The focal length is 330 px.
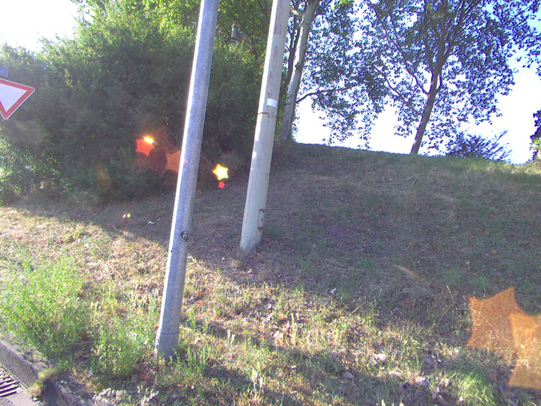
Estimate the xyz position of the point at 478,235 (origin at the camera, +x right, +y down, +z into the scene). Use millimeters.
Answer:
(3913, 588, 6254)

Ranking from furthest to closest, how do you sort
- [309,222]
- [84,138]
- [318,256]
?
[84,138] > [309,222] > [318,256]

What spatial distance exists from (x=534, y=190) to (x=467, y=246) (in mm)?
4055

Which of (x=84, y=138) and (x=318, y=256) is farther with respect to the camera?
(x=84, y=138)

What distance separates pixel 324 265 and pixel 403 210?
330 centimetres

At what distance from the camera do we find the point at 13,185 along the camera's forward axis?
31.8 ft

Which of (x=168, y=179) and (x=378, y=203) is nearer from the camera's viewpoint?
(x=378, y=203)

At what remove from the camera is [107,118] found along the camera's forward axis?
8.47 metres

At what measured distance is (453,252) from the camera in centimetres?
560

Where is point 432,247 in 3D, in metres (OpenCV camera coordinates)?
(2.84, 0.74, 5.81)

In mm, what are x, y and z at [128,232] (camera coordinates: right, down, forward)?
(-2934, 599, 6881)

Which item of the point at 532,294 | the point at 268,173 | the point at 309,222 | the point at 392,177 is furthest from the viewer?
the point at 392,177

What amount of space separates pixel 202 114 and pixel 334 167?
28.9 ft

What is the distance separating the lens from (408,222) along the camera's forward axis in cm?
698

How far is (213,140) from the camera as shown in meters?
9.87

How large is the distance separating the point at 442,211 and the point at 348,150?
5.86m

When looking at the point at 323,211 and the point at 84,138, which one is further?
the point at 84,138

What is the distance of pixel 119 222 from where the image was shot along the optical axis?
738cm

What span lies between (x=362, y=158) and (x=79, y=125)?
8.57 m

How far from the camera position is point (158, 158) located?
9.28 meters

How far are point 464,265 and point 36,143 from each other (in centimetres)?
1047

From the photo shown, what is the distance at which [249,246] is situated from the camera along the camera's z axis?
5612 millimetres

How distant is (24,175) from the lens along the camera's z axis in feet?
32.9
